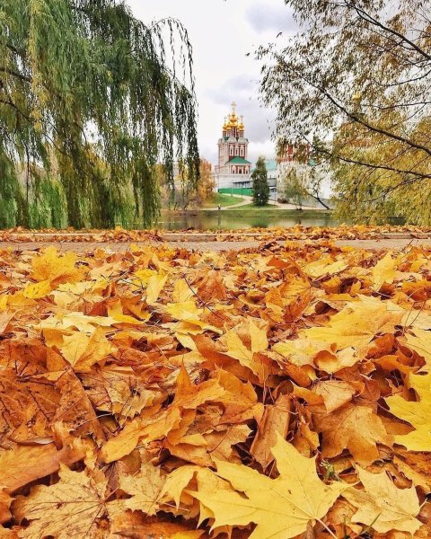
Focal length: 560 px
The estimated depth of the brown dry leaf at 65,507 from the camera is 23 inches.
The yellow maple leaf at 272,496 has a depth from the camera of 23 inches.
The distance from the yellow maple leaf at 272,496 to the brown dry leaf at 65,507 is 9 inches.
